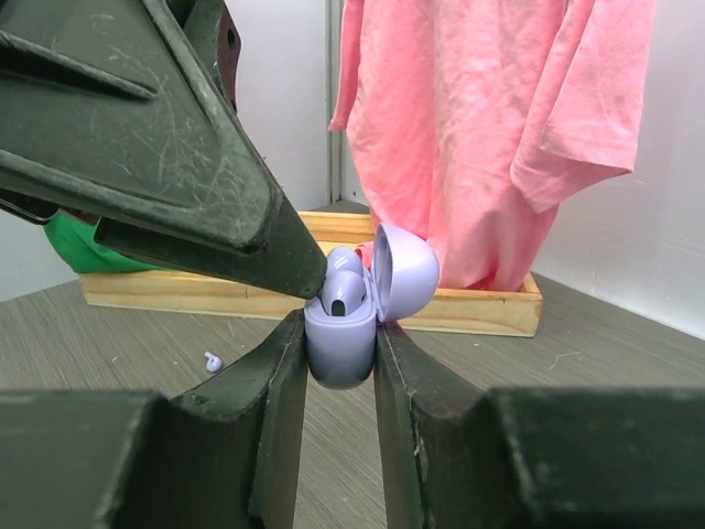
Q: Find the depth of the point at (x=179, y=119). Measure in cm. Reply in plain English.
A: Maybe 8.2 cm.
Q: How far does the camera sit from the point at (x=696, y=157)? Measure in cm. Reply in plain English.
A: That's 48.6 cm.
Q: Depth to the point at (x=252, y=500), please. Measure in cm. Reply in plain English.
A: 7.0 cm or so.
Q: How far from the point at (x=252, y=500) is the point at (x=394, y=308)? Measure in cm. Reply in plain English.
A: Just about 6.1 cm.
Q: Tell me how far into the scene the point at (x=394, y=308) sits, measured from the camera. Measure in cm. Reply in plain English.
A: Approximately 11.6 cm.
